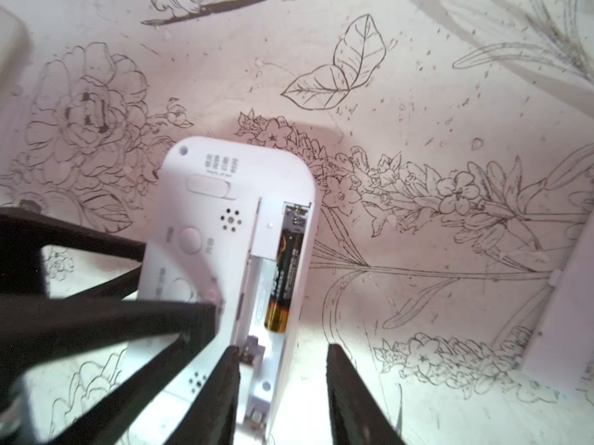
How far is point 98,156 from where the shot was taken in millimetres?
174

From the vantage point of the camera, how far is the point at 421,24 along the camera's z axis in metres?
0.146

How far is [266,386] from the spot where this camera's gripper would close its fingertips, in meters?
0.027

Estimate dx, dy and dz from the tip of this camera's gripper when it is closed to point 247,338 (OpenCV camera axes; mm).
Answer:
(-18, 1, 19)

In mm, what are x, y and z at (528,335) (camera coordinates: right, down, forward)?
(118, 54, 137)

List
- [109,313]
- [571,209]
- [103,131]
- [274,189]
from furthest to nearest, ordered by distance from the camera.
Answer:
[103,131] > [571,209] > [274,189] > [109,313]

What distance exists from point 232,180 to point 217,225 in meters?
0.020

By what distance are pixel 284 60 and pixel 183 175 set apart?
3.83 inches

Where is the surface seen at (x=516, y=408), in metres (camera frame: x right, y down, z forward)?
(0.112, 0.089, 0.137)

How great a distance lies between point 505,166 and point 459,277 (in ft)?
0.197

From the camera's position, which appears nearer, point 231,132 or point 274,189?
point 274,189

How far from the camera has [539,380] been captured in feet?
0.439

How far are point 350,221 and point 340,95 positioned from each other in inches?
2.79

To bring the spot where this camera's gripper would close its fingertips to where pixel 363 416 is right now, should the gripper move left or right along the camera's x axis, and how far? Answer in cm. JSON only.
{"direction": "right", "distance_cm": 2.2}

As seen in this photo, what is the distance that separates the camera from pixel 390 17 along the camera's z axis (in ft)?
0.487

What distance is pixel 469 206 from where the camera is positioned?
0.141 m

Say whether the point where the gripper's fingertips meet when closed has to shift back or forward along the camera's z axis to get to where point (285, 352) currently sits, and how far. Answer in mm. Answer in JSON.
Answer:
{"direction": "forward", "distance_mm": 18}

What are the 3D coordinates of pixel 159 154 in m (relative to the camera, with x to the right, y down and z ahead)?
(-0.095, -0.044, 0.167)

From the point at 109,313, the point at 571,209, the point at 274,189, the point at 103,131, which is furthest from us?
the point at 103,131

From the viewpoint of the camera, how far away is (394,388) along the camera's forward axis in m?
0.145

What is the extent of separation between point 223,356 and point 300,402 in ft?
0.296

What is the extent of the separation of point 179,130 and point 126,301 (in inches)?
4.77

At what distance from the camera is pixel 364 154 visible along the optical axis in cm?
14.9

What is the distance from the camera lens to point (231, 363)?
3.29 inches

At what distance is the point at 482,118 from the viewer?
14.1 centimetres

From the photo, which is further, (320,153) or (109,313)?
(320,153)
